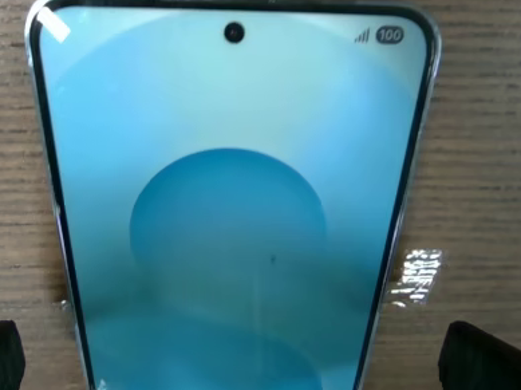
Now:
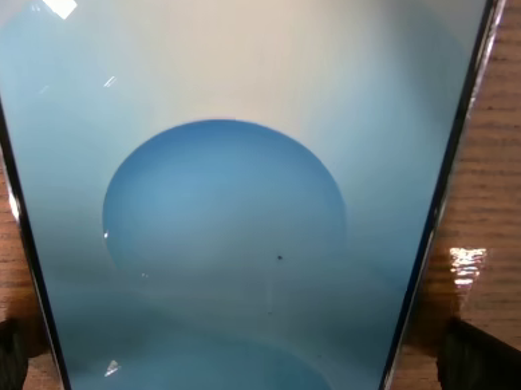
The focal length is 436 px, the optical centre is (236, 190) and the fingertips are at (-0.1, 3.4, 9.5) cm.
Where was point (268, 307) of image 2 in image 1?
[261, 303]
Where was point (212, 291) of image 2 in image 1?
[216, 288]
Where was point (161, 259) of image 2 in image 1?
[175, 261]
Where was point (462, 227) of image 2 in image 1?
[421, 232]
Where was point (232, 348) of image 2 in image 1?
[233, 337]
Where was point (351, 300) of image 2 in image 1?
[331, 295]
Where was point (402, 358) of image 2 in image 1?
[377, 347]
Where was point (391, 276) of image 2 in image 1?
[364, 274]
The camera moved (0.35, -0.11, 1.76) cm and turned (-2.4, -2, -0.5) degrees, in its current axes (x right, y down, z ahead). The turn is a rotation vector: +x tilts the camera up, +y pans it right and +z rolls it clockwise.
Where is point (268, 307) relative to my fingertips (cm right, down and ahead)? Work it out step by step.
Match in image 1: (261, 303)
Lens distortion: small
Corrected for the turn = (261, 303) rotated by (2.4, 2, 0.5) degrees = (275, 284)
Shift in y = 284 - 307 = -23 px
Pixels from centre = 284 - 190 = 94 px
Depth = (focal length × move down - pixels from centre × move ahead) / shift = (436 × (-0.11) - 94 × 1.76) / (-23) = (-47.96 - 165.44) / (-23) = -213.4 / (-23) = 9.3 cm
Right of the camera = (x - centre x) × depth / focal length = (268 - 236) × 9.3 / 436 = 0.7 cm
Down from the camera = (y - centre y) × depth / focal length = (307 - 190) × 9.3 / 436 = 2.5 cm
Offset = (right, down, depth) - fingertips = (0.7, 2.5, 9.3) - (-0.1, 3.4, 9.5) = (0.8, -0.9, -0.2) cm
If I closed now, would that point be between the fingertips? yes
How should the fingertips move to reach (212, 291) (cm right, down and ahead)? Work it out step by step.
Match in image 1: (216, 288)
Lens distortion: small
Corrected for the turn = (216, 288) rotated by (2.4, 2, 0.5) degrees = (231, 269)
Shift in y = 269 - 291 = -22 px
Pixels from centre = 269 - 190 = 79 px
Depth = (focal length × move down - pixels from centre × move ahead) / shift = (436 × (-0.11) - 79 × 1.76) / (-22) = (-47.96 - 139.04) / (-22) = -187 / (-22) = 8.5 cm
Right of the camera = (x - centre x) × depth / focal length = (212 - 236) × 8.5 / 436 = -0.5 cm
Down from the camera = (y - centre y) × depth / focal length = (291 - 190) × 8.5 / 436 = 2.0 cm
Offset = (right, down, depth) - fingertips = (-0.5, 2.0, 8.5) - (-0.1, 3.4, 9.5) = (-0.4, -1.4, -1.0) cm
If I closed now, would that point be between the fingertips? maybe
